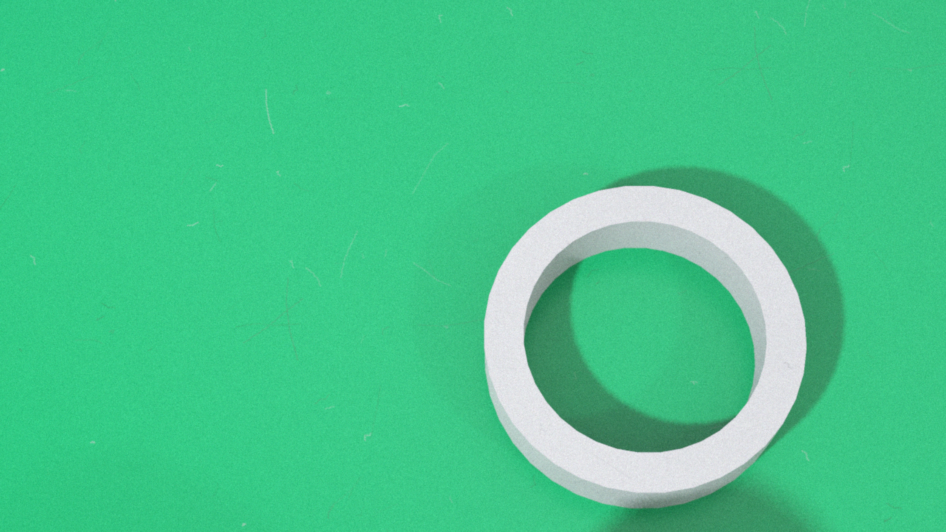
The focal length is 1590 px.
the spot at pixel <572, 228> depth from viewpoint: 50.9 cm
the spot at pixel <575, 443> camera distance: 48.5 cm
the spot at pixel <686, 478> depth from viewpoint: 48.0 cm
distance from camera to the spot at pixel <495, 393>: 49.4 cm
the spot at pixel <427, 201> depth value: 53.9 cm
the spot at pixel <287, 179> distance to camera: 54.2 cm
